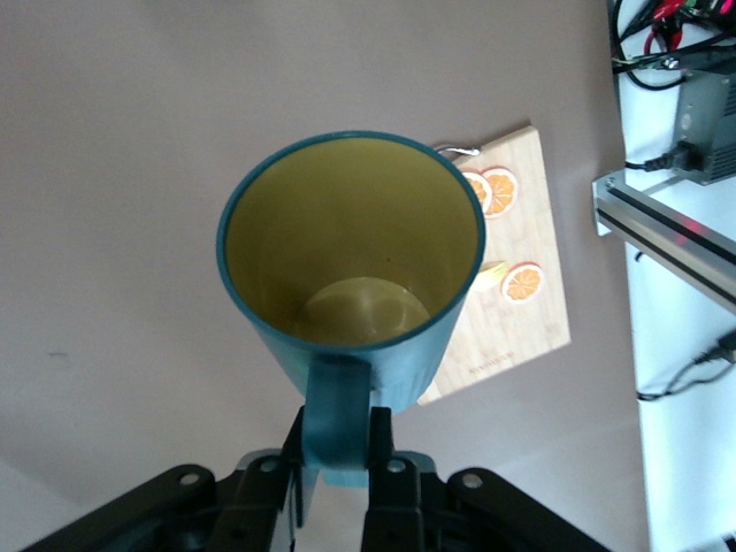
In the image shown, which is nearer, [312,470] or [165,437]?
[312,470]

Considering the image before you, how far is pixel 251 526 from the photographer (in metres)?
0.088

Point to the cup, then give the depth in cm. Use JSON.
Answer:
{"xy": [351, 265], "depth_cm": 19.5}

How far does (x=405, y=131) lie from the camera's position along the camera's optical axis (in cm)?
45.3

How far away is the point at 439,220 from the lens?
15.6cm

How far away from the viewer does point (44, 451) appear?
58.3cm

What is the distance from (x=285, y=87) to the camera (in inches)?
16.15

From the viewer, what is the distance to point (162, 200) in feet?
1.449

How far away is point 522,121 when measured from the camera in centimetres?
47.2

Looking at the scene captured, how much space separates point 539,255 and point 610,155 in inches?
5.43

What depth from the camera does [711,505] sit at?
1.083 metres

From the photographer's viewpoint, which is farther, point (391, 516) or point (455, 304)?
point (455, 304)

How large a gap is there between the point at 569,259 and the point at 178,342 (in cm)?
50.4

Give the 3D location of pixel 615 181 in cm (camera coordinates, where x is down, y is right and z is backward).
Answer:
(-11.8, 28.9, -52.3)

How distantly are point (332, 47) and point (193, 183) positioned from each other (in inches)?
7.30

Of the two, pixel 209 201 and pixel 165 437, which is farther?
pixel 165 437

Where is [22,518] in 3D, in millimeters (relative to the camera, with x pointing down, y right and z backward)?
(343, -505, -641)

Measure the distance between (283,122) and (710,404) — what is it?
3.039 feet
